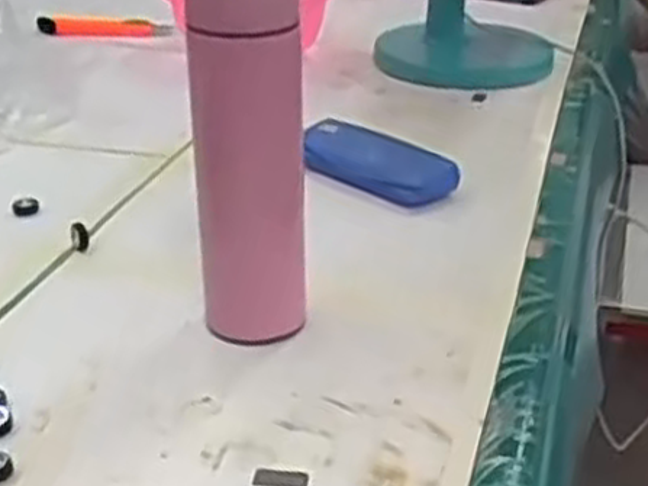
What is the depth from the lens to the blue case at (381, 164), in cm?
87.6
